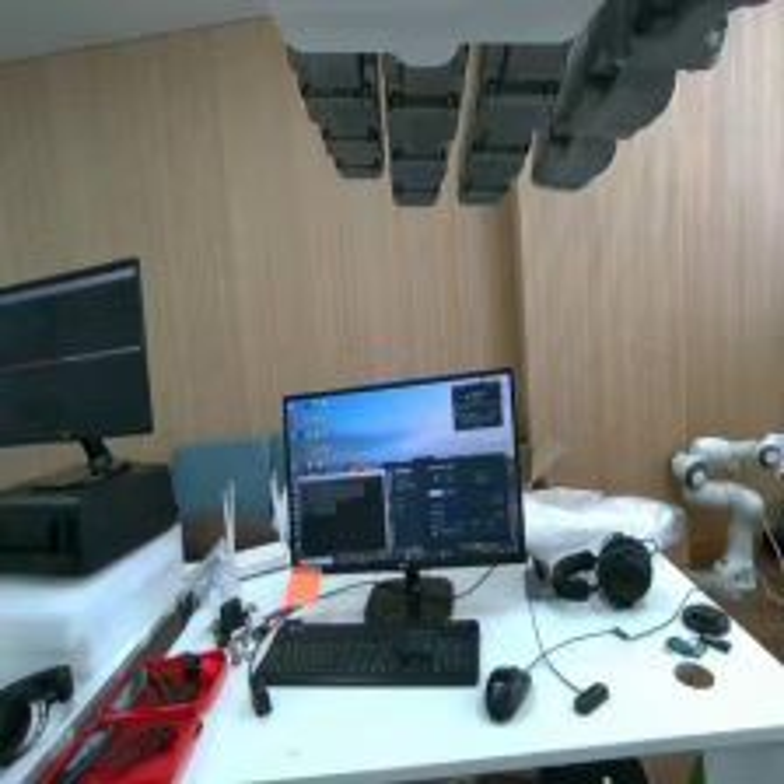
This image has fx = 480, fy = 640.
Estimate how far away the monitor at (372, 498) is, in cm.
110.7
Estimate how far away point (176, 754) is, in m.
0.77
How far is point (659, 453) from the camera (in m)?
2.53
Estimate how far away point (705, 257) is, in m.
2.52
